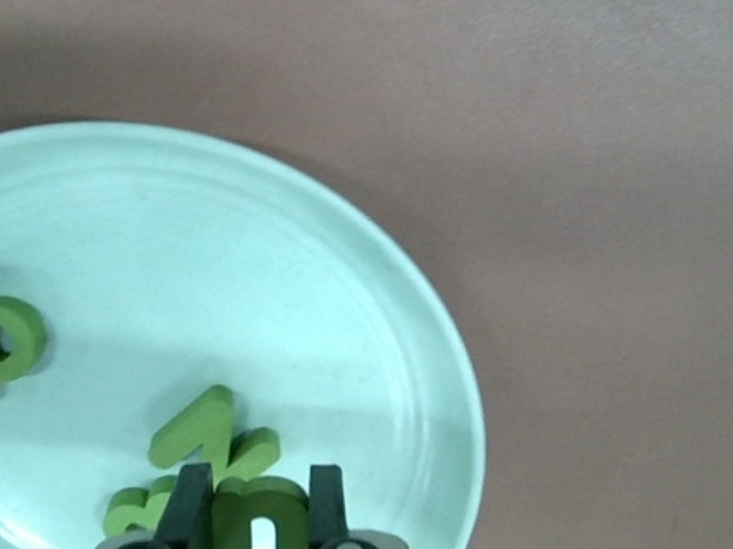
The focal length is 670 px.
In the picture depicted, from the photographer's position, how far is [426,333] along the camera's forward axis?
0.614 feet

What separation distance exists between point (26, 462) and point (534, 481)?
0.166 meters

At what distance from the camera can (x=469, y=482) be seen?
0.196m

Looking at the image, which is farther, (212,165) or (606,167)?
(606,167)

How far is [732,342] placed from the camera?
0.223 m

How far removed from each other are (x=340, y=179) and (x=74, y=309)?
8.5 centimetres

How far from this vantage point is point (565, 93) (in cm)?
19.0

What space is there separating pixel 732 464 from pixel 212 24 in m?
0.222

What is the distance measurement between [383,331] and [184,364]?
0.196ft

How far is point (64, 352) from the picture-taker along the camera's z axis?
18.8 centimetres

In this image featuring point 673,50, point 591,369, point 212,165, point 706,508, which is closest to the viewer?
point 212,165

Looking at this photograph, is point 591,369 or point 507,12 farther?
point 591,369

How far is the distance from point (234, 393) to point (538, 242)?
102 mm

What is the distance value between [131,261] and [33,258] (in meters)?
0.027

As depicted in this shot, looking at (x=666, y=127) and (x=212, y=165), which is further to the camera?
(x=666, y=127)

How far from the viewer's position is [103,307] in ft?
0.608

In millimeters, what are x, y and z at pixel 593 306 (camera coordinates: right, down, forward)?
(70, 10, 213)

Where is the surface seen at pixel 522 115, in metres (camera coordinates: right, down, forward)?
(0.044, -0.045, 0.190)

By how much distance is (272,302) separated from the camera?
191 millimetres

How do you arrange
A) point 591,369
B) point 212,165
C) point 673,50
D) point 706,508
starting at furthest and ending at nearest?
point 706,508
point 591,369
point 673,50
point 212,165

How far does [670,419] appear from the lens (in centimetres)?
23.1

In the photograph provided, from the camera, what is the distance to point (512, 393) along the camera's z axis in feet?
0.722

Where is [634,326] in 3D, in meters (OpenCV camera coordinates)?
(0.084, 0.016, 0.217)
